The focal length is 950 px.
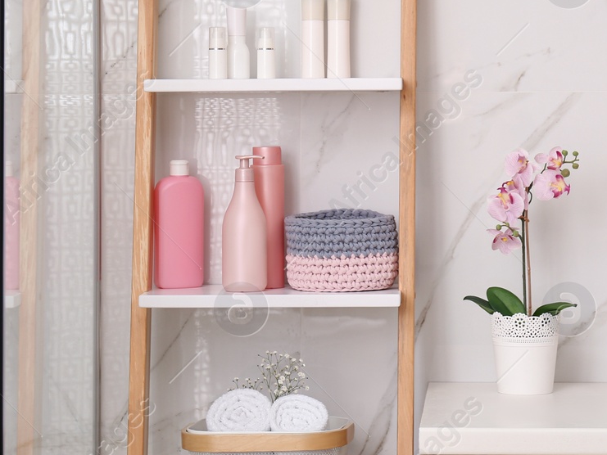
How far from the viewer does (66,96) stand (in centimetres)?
147

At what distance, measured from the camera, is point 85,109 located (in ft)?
5.16

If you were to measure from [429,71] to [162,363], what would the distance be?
2.25ft

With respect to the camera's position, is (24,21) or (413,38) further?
(413,38)

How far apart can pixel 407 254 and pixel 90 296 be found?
0.53 m

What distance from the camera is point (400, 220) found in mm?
1544

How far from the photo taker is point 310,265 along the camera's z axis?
1534mm

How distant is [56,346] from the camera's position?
4.78ft

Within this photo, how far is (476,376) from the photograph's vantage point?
1.64 meters

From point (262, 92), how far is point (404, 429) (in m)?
0.60

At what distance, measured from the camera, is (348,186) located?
164 centimetres

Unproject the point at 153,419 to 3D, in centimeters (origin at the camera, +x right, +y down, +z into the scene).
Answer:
(-26, 33, 172)

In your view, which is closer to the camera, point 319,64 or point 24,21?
point 24,21

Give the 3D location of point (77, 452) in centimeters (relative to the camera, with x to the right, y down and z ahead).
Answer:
(-35, 35, 159)

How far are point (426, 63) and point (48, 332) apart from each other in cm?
74

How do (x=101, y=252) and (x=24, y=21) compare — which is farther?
(x=101, y=252)

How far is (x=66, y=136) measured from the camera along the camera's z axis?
1472mm

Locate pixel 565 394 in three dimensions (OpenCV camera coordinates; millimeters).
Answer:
(425, 271, 1529)

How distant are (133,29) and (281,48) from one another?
0.26m

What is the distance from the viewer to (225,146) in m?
1.66

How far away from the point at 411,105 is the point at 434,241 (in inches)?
9.8
